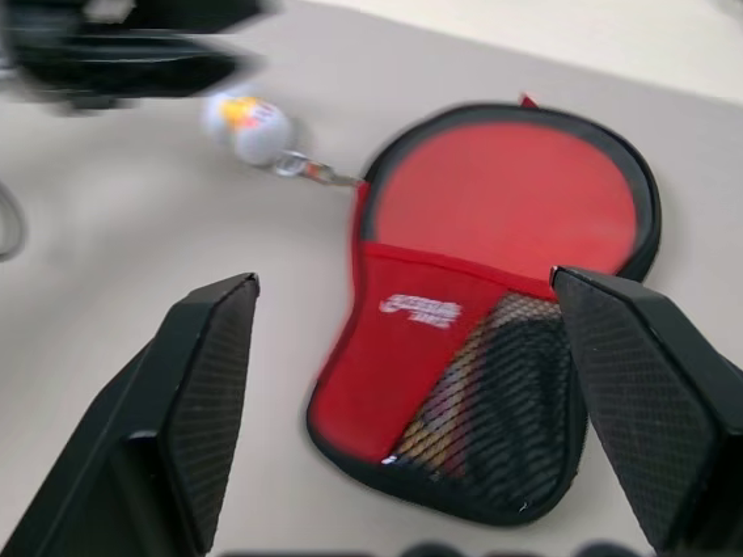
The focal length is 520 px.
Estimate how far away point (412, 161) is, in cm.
34.6
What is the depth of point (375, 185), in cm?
33.3
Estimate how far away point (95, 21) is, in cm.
23.3
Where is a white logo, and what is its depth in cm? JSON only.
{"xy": [431, 312], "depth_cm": 25.6}
